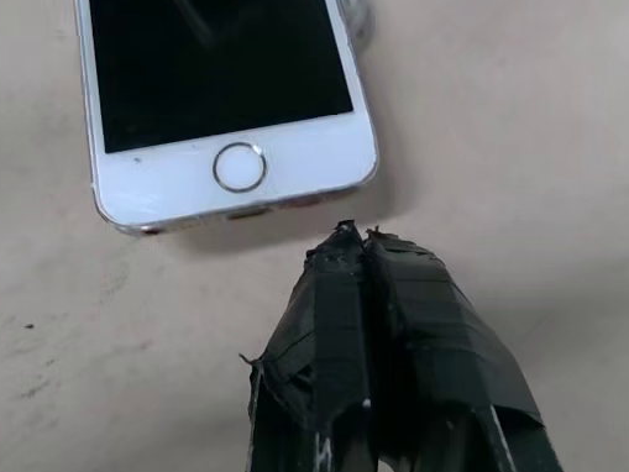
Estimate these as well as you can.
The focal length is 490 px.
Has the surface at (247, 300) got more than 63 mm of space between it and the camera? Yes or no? yes
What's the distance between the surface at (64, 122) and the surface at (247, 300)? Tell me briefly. Looks like 63 mm.
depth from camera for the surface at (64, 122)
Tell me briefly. Maybe 117 mm.
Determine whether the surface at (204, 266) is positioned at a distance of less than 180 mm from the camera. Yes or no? yes
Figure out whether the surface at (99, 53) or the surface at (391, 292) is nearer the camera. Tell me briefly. The surface at (391, 292), by the look of it.
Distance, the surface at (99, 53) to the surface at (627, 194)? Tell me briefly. ~127 mm
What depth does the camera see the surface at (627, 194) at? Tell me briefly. About 118 mm.
